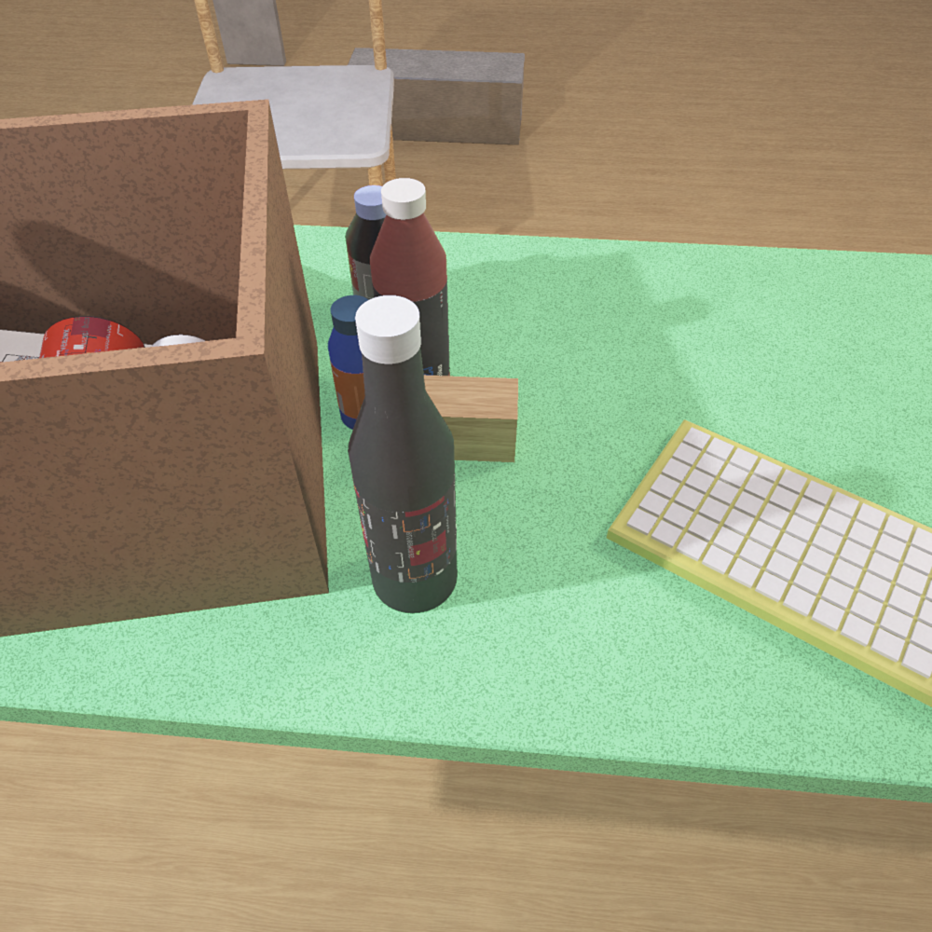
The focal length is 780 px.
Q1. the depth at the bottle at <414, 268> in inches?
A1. Estimated at 21.8 inches.

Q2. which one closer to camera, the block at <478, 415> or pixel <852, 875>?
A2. The block at <478, 415>, it seems.

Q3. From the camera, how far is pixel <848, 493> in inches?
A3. Around 22.6 inches.

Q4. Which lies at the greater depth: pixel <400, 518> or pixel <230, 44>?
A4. It would be pixel <230, 44>.

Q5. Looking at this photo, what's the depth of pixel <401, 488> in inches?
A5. Estimated at 16.7 inches.

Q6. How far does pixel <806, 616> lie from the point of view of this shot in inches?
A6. 20.1 inches from the camera.

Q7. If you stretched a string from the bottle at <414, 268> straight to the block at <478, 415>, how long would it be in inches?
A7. Close to 4.5 inches.

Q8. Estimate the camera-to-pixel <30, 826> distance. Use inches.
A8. 47.2 inches, roughly.

